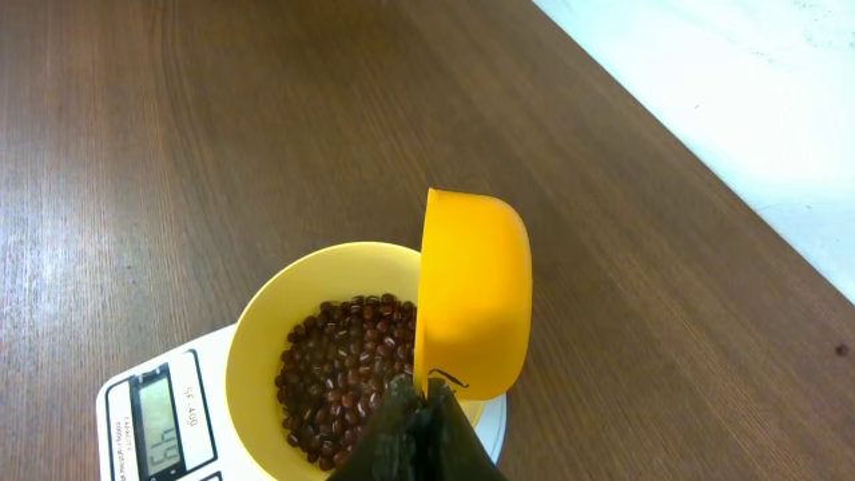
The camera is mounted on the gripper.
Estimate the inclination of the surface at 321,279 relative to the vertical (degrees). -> 15
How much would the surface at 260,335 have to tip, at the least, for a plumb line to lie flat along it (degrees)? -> 21
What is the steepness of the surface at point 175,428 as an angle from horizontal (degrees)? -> 9
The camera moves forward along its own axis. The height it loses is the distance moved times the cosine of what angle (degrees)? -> 33
